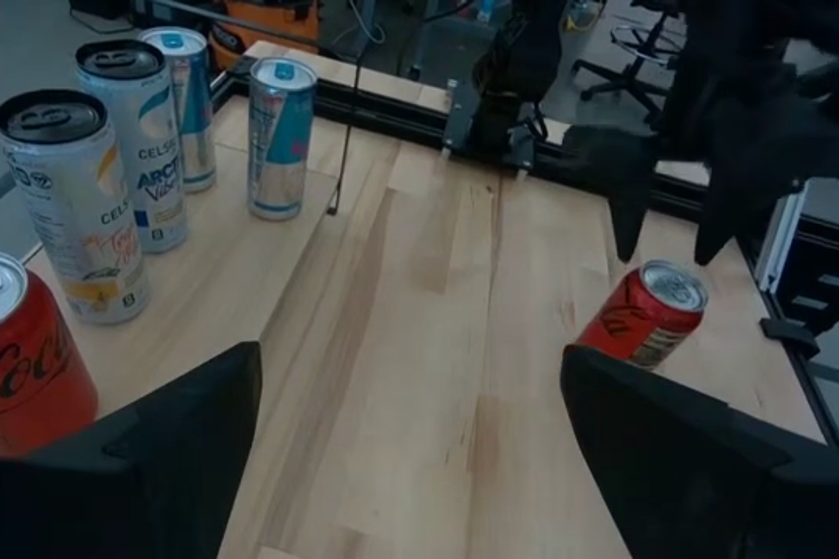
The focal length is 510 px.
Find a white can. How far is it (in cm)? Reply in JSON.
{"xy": [59, 142], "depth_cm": 26.1}
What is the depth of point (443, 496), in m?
0.374
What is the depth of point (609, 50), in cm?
325.3
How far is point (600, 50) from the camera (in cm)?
329.4
